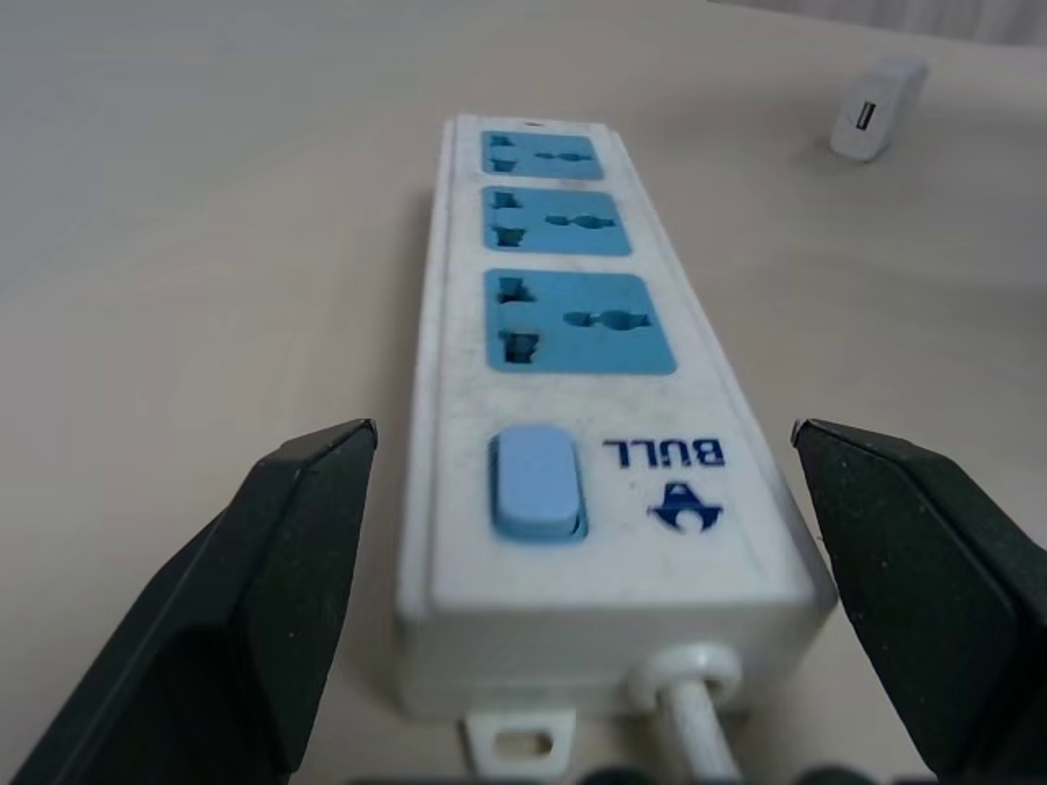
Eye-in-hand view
Ignore everything else; how wide is the pale blue switch?
1.2 cm
I want to know how far the white charger at (880, 98) is from the camera.
[a] 26.8 cm
[b] 13.5 cm
[a] 26.8 cm
How far off is the pale blue switch from whoever took this picture?
[a] 2.9 cm
[b] 14.4 cm
[c] 4.9 cm
[d] 8.4 cm
[d] 8.4 cm
